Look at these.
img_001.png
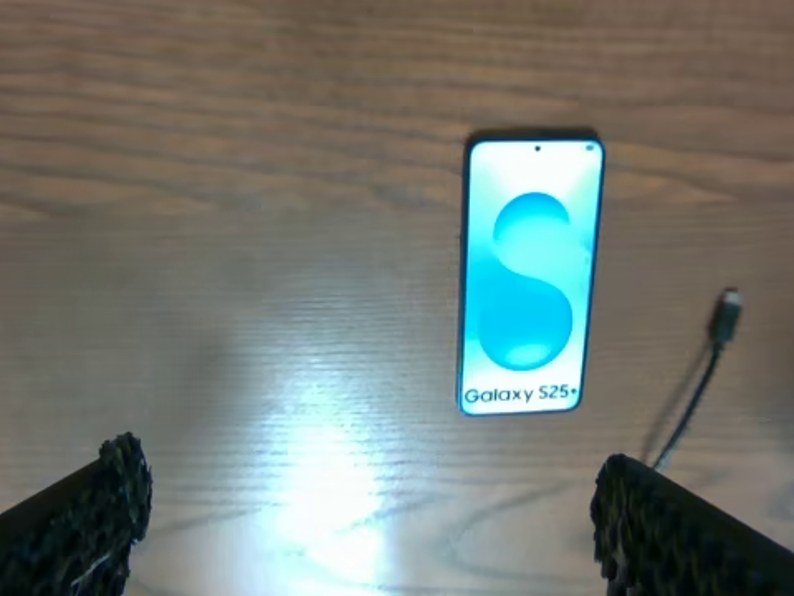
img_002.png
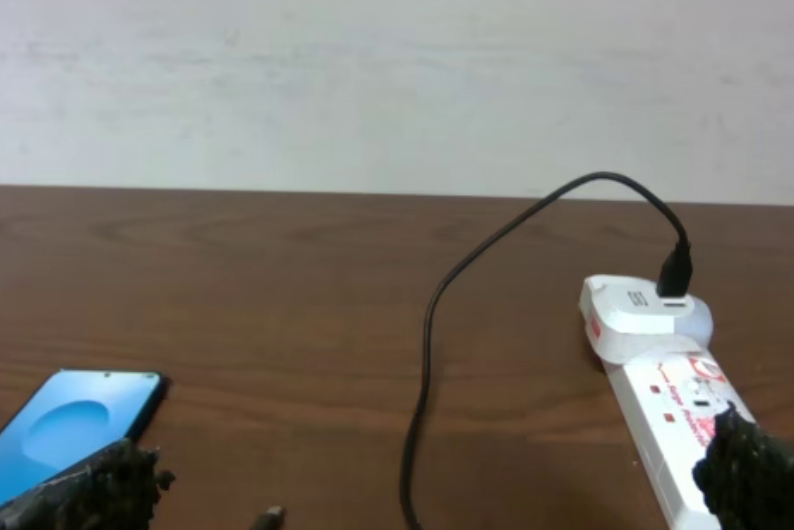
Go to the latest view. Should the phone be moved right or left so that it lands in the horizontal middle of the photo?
Right.
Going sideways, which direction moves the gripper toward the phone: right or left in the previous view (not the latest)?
Right.
